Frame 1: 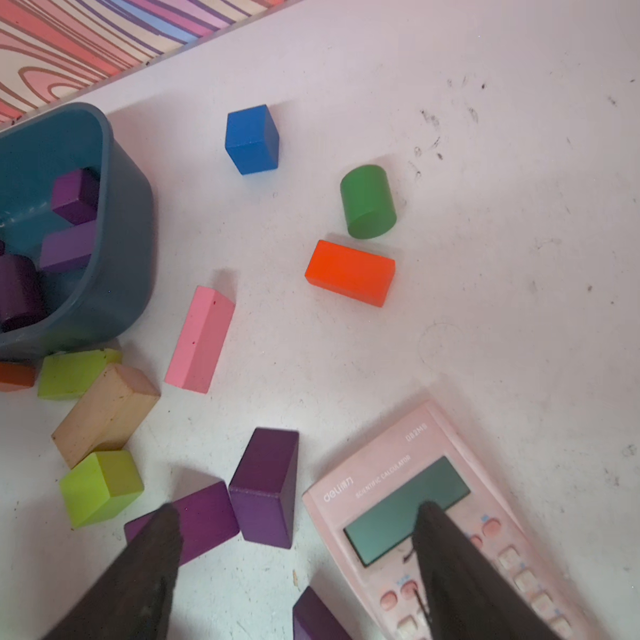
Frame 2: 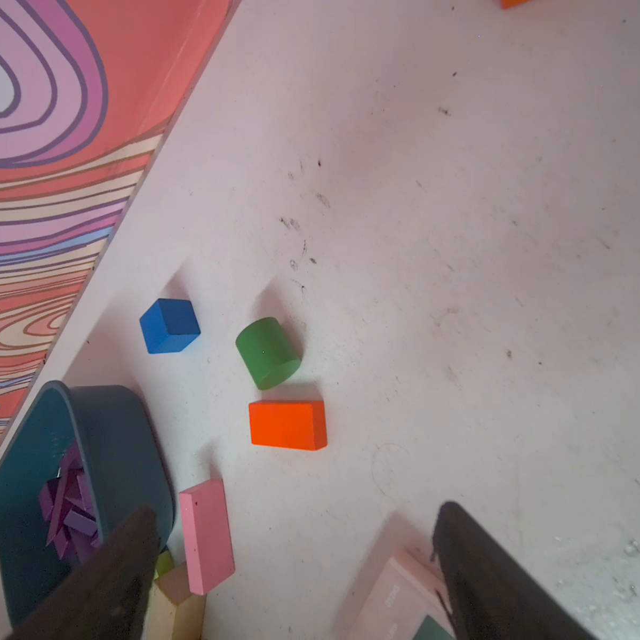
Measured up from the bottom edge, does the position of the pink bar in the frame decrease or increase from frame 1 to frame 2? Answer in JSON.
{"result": "decrease"}
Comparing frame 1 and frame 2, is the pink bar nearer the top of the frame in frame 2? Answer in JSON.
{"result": "no"}
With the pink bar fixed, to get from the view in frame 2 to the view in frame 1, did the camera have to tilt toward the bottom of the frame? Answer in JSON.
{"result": "yes"}
